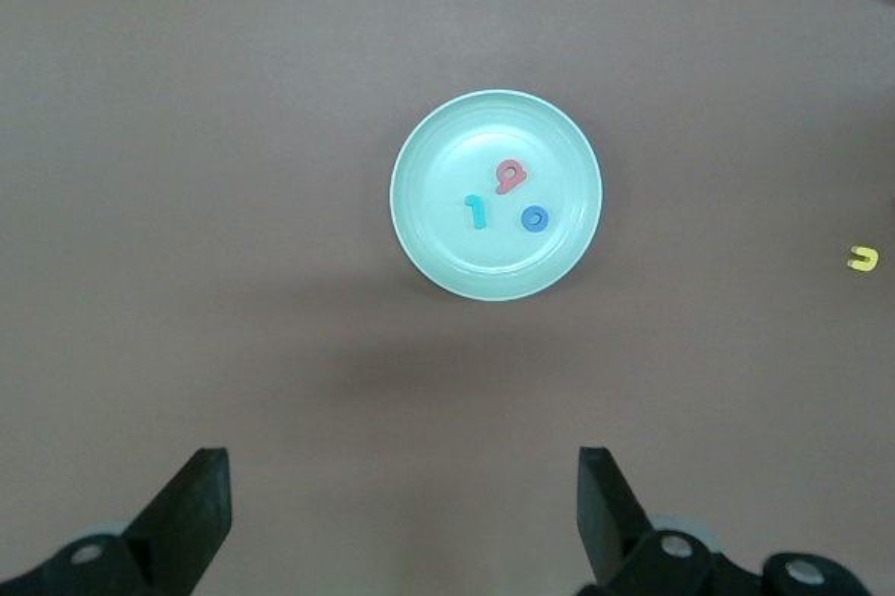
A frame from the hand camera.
Operator question: how far should I jog the arm left/right and up/down to center on the green plate @ [496, 192] (mm)?
right by 61 mm; up by 70 mm

Looking at this photo, what's the depth of the green plate @ [496, 192] (mm)?
567 mm

